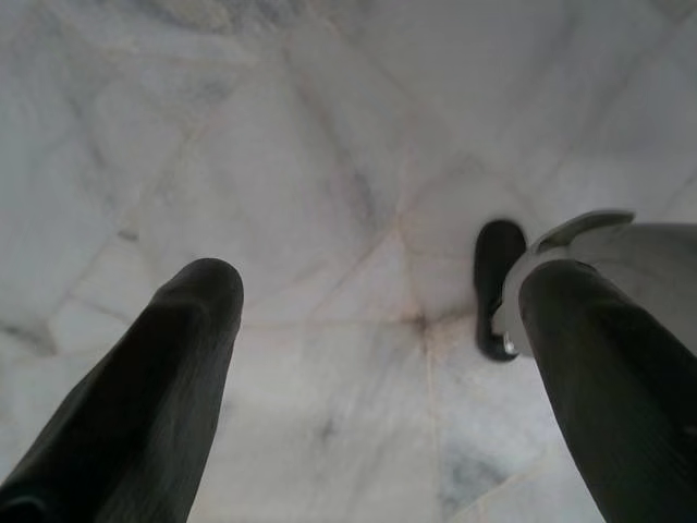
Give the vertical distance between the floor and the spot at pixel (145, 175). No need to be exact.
about 0.00 m

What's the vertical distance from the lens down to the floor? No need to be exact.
about 0.60 m

